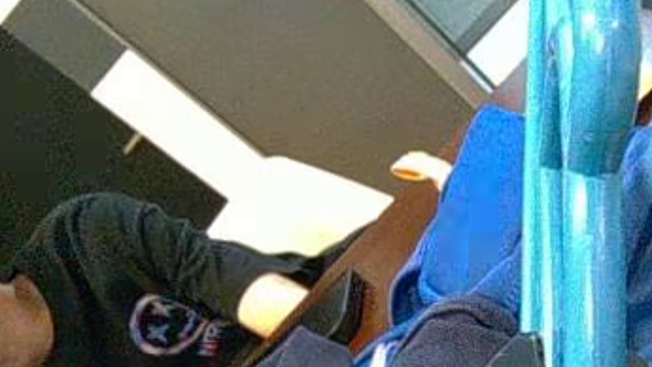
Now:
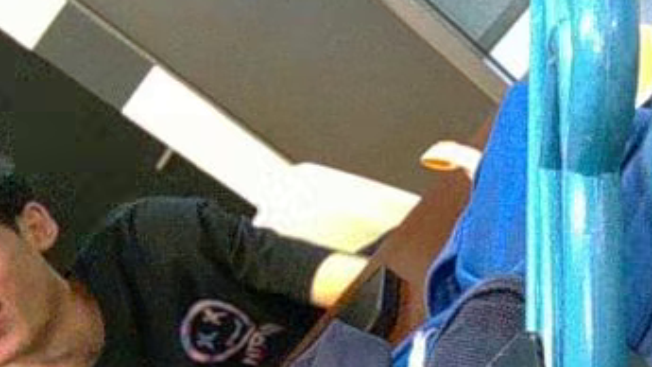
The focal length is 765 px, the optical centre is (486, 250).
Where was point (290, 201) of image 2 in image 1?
[259, 194]
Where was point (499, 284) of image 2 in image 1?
[458, 305]
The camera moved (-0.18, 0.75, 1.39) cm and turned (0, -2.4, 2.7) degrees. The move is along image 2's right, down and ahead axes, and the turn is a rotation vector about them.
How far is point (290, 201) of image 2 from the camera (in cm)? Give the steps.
Match in image 1: (259, 194)
Lens distortion: small
With the camera's turn undone = (259, 194) rotated by (0, 2.4, -2.7) degrees = (291, 205)
Disparity in y = 205 - 201 = 4 px, too small to triangulate
Depth ~ 113.7 cm
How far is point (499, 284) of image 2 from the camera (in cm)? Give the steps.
Match in image 1: (458, 305)
Lens distortion: small
With the camera's turn undone = (458, 305) rotated by (0, 2.4, -2.7) degrees = (493, 305)
Disparity in y = 305 - 284 = 21 px
Pixels from centre = 305 - 250 = 55 px
Depth = (focal length * move down - pixels from centre * move ahead) / disparity = (765 * 0.75 - 55 * 1.39) / 21 = (573.75 - 76.45) / 21 = 497.3 / 21 = 23.7 cm
